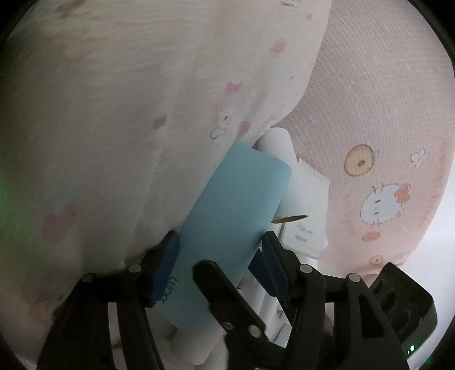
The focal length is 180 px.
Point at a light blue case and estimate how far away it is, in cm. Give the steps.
Location: (223, 229)
Edge pixels: (186, 220), (253, 256)
Apparent span = √((253 − 186)² + (256 − 220)²) = 76 px
Physical span ≈ 5.5 cm
Depth = focal length × physical span / apparent span = 180 × 5.5 / 76 = 13.0 cm
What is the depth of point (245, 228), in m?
0.121
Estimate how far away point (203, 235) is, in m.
0.119
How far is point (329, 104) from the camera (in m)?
0.198
